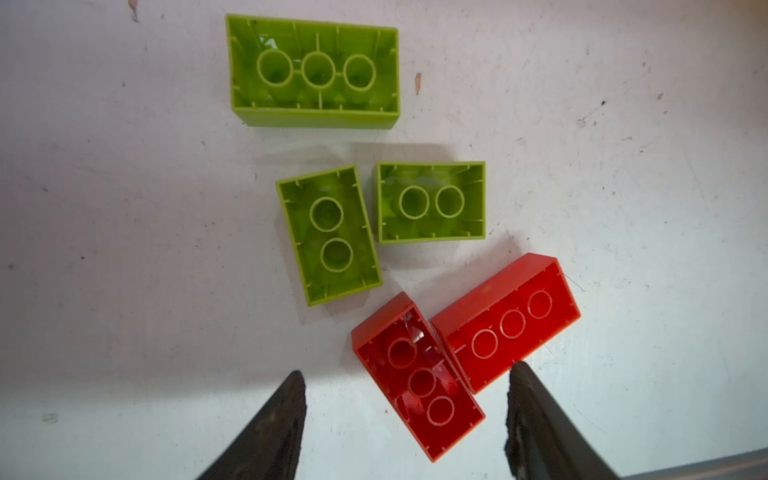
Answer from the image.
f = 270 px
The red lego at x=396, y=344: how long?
It measures roughly 6.7cm.
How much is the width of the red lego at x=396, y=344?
I'd say 3.1cm.
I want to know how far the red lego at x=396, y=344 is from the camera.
Somewhere near 12.2cm.
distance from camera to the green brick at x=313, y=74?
Around 10.8cm.
